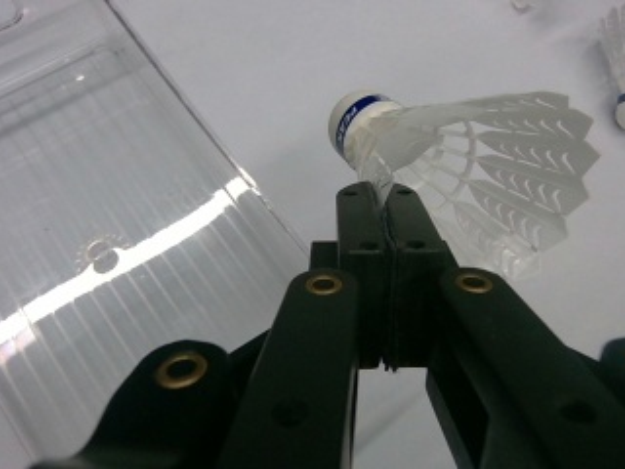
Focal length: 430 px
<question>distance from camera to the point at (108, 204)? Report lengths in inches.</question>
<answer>Looking through the camera, the point at (108, 204) is about 10 inches away.</answer>
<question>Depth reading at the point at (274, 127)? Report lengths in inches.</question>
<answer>Along the camera's viewing axis, the point at (274, 127) is 11 inches out.</answer>
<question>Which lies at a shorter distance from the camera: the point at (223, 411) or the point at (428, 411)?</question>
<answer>Of the point at (223, 411) and the point at (428, 411), the camera is closer to the point at (223, 411).</answer>
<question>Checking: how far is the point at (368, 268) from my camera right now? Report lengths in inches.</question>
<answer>Looking through the camera, the point at (368, 268) is about 3 inches away.</answer>
